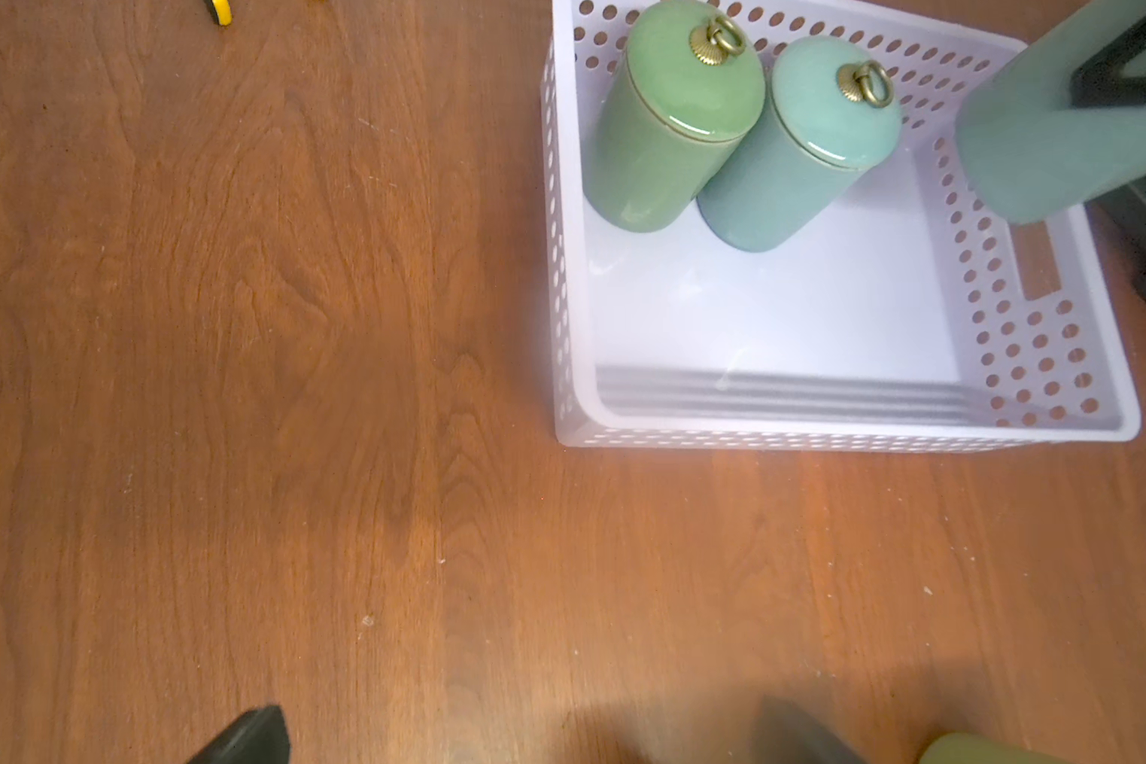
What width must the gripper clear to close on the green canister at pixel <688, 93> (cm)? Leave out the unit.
7.3
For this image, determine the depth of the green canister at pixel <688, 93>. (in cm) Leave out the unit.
25.6
